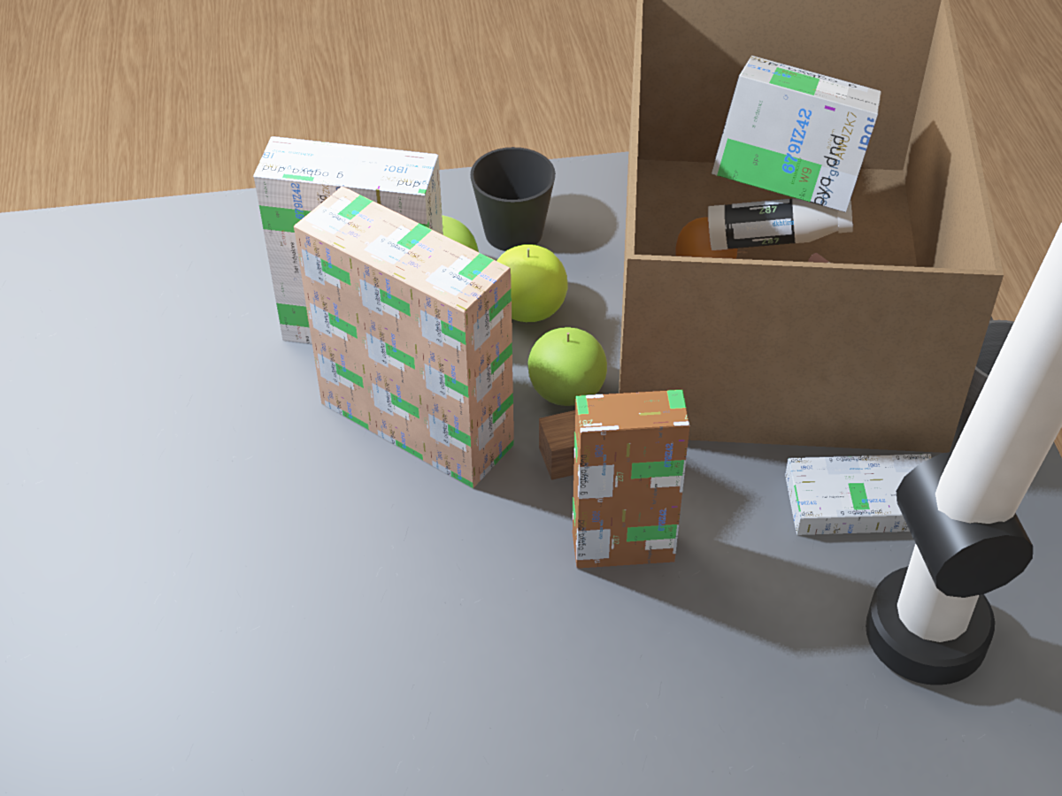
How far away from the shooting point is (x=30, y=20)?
296.7cm

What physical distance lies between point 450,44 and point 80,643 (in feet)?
6.162

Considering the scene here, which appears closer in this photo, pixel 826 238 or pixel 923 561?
pixel 923 561

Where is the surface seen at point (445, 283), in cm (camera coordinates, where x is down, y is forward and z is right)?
(-9.1, 122.4, -6.8)

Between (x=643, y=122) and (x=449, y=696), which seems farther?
(x=643, y=122)

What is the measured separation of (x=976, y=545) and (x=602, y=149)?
1.698 metres

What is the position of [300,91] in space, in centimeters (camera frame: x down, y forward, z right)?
(-56.0, 281.3, -42.1)

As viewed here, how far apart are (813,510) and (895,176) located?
49.2 centimetres

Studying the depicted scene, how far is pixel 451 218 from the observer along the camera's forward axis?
4.932ft

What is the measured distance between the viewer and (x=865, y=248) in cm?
157.1

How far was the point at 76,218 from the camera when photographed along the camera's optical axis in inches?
63.39

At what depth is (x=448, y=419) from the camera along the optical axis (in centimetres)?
131.7

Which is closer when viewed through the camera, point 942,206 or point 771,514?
point 771,514

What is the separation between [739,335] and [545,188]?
12.35 inches

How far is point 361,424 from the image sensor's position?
1.412 m

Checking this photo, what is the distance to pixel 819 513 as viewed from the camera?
1.314 m

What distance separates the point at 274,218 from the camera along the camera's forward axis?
4.498ft
